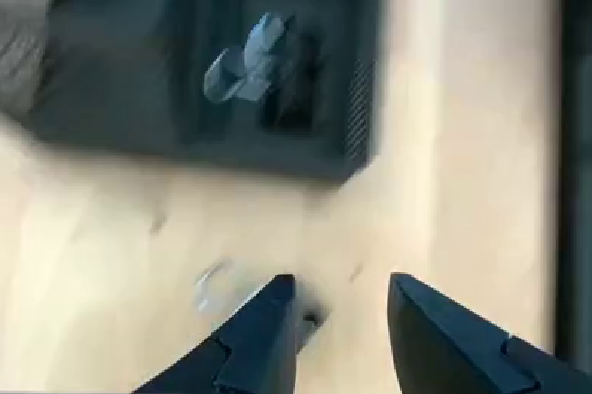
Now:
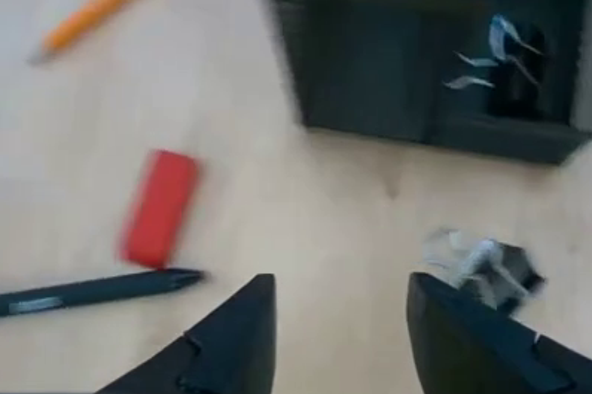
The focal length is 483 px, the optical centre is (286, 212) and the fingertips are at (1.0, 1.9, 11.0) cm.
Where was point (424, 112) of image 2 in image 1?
[191, 126]
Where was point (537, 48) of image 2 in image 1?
[311, 49]
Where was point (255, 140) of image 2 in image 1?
out of view
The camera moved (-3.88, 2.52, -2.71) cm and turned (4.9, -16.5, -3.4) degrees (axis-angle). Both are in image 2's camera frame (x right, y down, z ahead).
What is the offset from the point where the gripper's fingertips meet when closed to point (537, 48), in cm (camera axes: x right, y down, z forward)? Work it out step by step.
Match in image 1: (311, 49)
Lens distortion: small
Without the rotation = (311, 49) rotated by (-4.9, 16.5, 3.4) degrees = (463, 92)
Shift in x = 463 − 537 = -74 px
Pixels from centre = 463 − 286 = 177 px
Depth = (focal length × move right − pixels from centre × move ahead) / shift = (483 × (-3.88) − 177 × (-2.71)) / (-74) = (-1874.04 − (-479.67)) / (-74) = -1394.37 / (-74) = 18.8 cm
Right of the camera ≈ 9.9 cm
Down from the camera ≈ -6.5 cm
Offset = (right, down, depth) − fingertips = (9.9, -6.5, 18.8) − (1.0, 1.9, 11.0) = (8.9, -8.4, 7.8) cm
If I closed now, would that point be between the fingertips? no
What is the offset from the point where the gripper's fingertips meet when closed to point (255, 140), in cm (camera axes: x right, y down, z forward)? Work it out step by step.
Match in image 1: out of view, so can't triangulate
Estimated depth ≈ 20.9 cm
Right of the camera = (x − centre x) × depth / focal length = (255 − 286) × 20.9 / 483 = -1.3 cm
Down from the camera = (y − centre y) × depth / focal length = (140 − 212) × 20.9 / 483 = -3.1 cm
Offset = (right, down, depth) − fingertips = (-1.3, -3.1, 20.9) − (1.0, 1.9, 11.0) = (-2.3, -5.0, 9.9) cm
If I closed now, would that point be between the fingertips? no
